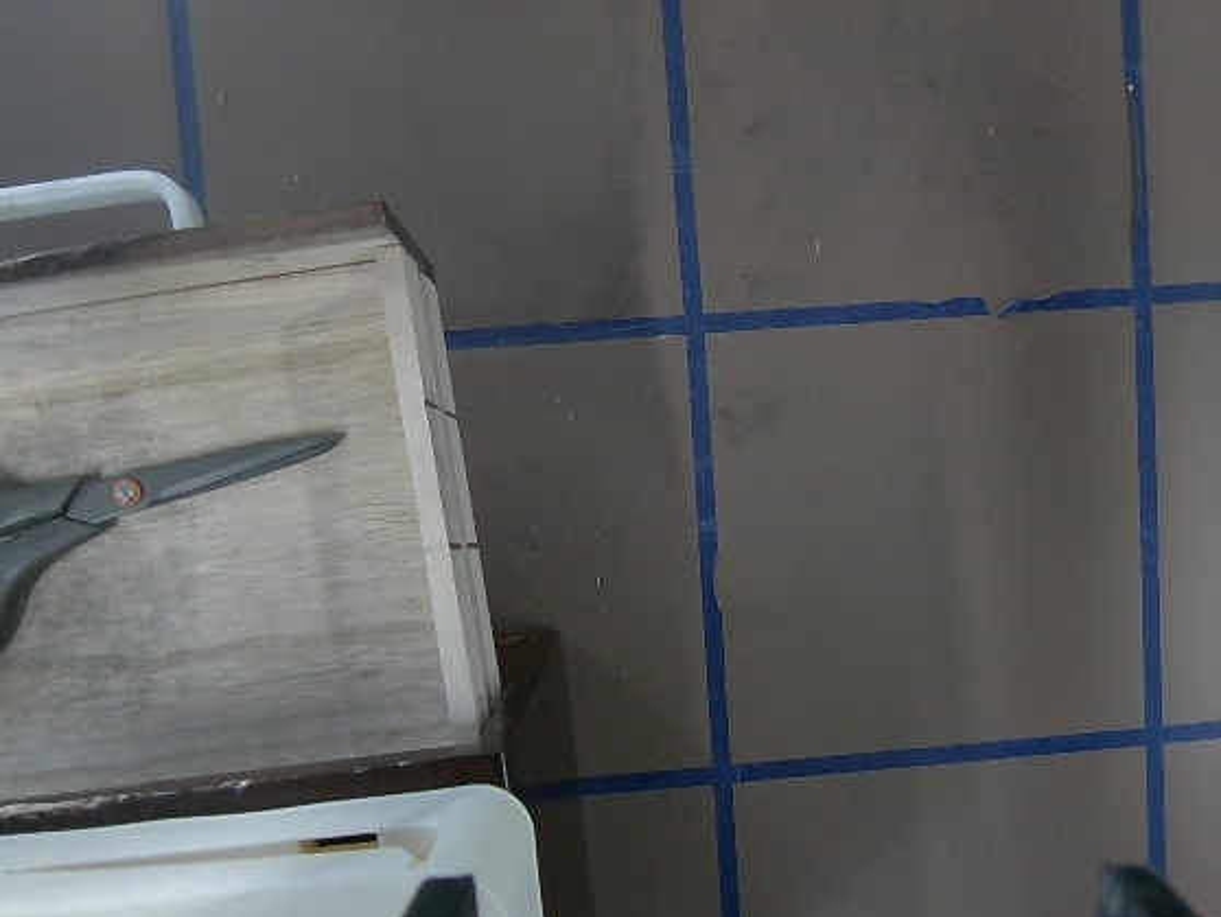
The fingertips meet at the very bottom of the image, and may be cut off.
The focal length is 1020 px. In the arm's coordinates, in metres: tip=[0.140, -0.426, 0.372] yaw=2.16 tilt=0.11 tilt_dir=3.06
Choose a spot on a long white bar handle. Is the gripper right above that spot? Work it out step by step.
Long white bar handle: at (114, 187)
Where the gripper would land: (685, 625)
Offset right in the picture ≈ -0.207 m
Offset up in the picture ≈ 0.183 m
Picture right, in the arm's axes = (cos(yaw), sin(yaw)) = (cos(2.16), sin(2.16)) = (-0.556, 0.831)
Picture up, in the arm's axes = (-sin(yaw), cos(yaw)) = (-0.831, -0.556)
Move = offset right × picture right + offset up × picture up = -0.207 × (-0.556, 0.831) + 0.183 × (-0.831, -0.556) = (-0.037, -0.274) m
Target = tip + move = (0.140, -0.426) + (-0.037, -0.274) = (0.103, -0.700) m
Length of the move = √((-0.037)² + (-0.274)²) = 0.276 m
Lined up (within 0.02 m)? 0.276 ≥ 0.02, so no
